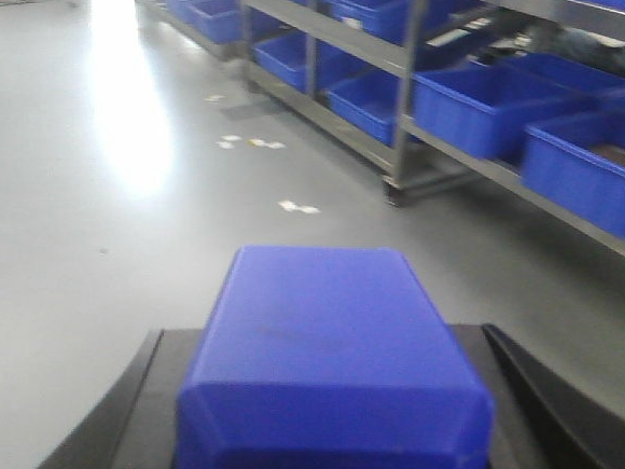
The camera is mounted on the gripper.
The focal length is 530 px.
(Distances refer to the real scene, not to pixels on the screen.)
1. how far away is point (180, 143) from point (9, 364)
roughly 128.5 cm
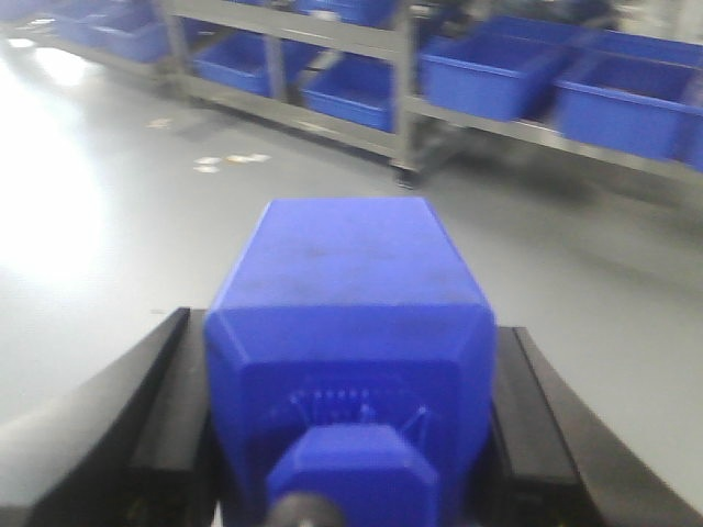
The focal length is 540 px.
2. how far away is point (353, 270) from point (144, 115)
roughly 292.0 cm
